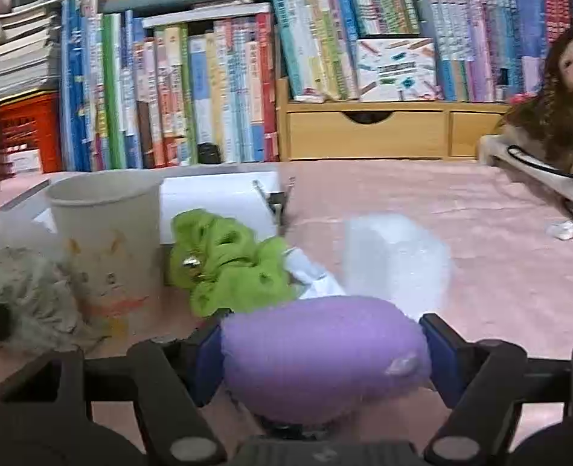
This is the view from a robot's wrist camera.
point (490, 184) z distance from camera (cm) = 50.5
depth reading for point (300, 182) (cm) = 55.6
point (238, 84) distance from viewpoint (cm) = 67.1
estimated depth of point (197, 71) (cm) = 67.6
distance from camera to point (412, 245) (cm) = 24.3
